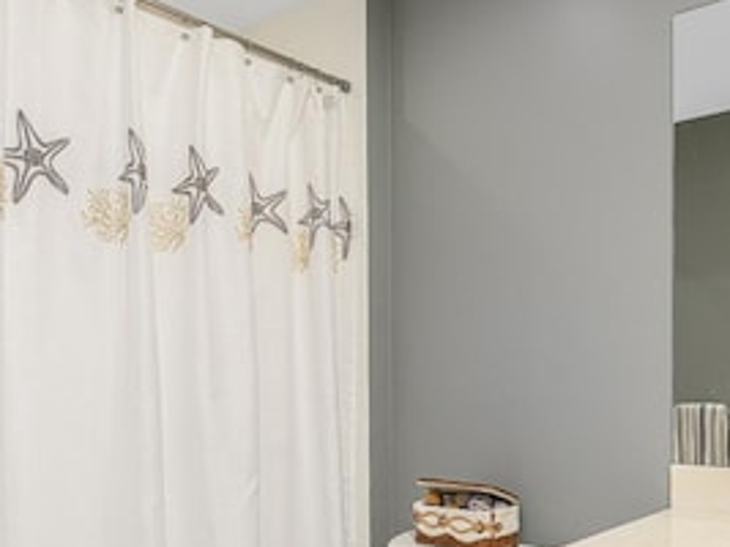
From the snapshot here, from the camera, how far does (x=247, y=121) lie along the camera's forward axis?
2.11 meters

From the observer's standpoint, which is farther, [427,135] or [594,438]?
[427,135]

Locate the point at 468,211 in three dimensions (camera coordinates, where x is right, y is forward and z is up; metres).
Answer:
(0.31, 2.16, 0.17)

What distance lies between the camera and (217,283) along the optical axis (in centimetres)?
199

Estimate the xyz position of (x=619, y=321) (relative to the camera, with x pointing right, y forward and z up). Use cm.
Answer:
(63, 177, -12)

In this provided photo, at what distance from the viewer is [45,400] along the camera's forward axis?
1.73m

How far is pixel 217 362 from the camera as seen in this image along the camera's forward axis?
1.97m

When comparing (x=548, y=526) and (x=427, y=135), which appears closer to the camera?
(x=548, y=526)

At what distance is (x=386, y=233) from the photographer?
7.82ft

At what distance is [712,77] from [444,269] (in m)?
0.90

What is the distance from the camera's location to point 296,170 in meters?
2.19

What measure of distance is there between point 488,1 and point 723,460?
1391mm

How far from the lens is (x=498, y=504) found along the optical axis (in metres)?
1.86

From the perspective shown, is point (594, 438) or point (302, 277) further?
point (302, 277)

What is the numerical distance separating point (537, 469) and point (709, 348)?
0.57 m

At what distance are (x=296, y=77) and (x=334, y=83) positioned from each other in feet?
0.46

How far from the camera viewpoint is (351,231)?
2.32 m

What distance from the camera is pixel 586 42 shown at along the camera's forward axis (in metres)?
1.91

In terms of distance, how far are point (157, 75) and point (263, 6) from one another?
30.3 inches

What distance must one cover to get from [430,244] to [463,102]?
412mm

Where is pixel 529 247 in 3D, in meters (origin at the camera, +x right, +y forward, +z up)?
(0.44, 1.98, 0.07)
